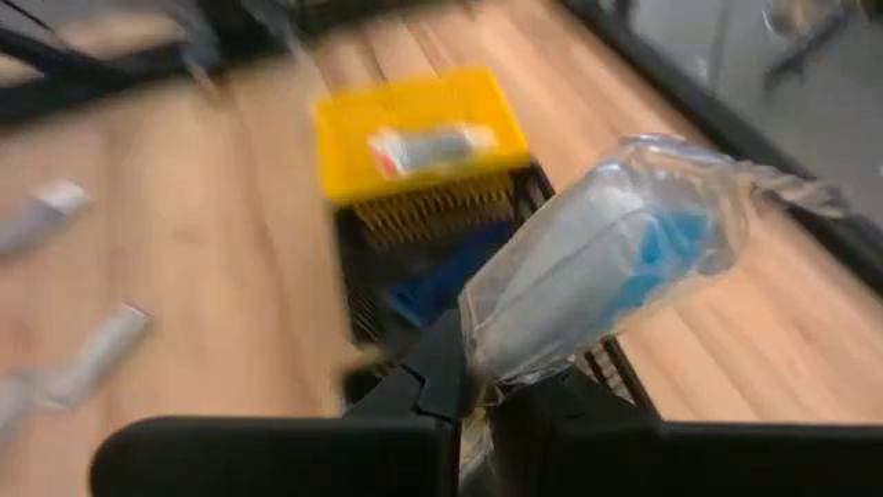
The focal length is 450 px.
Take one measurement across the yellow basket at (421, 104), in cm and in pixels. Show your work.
True size ≈ 15.3 cm
Edges: (319, 155), (512, 115)
Apparent size = √((512 − 319)² + (155 − 115)²) = 197 px
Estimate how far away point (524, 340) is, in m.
0.072
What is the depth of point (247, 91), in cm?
47.9
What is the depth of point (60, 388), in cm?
31.1
